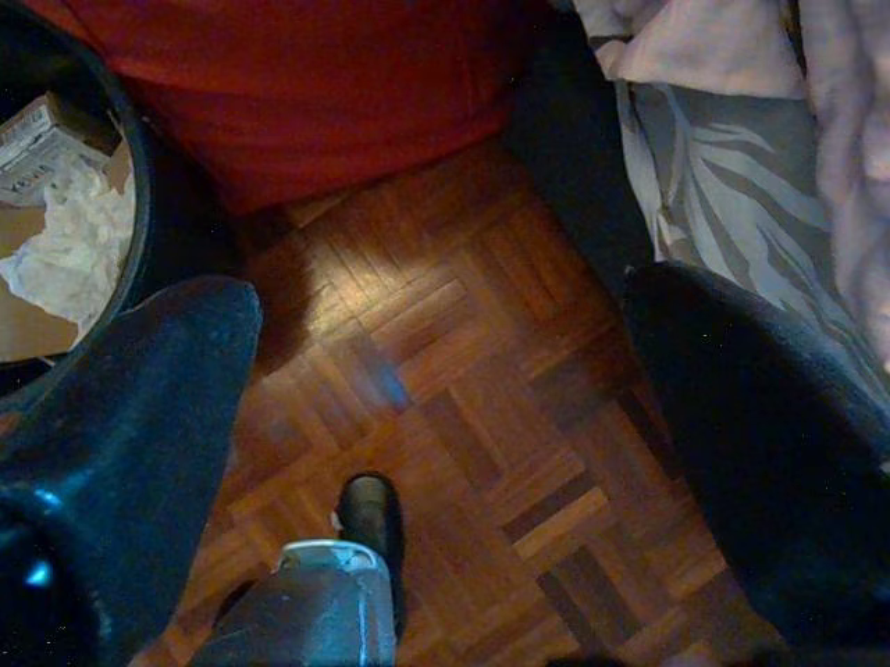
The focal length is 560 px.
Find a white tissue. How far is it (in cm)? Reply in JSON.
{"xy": [63, 270], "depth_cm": 47.0}
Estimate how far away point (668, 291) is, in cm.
8.9
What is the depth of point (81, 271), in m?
0.472
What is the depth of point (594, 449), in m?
0.641
